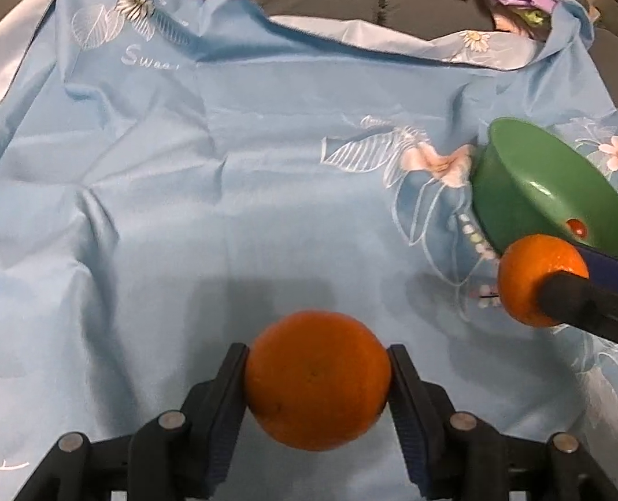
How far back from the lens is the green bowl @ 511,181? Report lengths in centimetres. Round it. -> Maybe 24 cm.
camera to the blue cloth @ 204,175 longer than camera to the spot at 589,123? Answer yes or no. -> no
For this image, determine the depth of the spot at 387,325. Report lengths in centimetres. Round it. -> It's about 23 cm away.
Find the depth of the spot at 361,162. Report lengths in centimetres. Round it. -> Somewhere near 30 cm.
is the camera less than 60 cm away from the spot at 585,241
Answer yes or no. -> yes
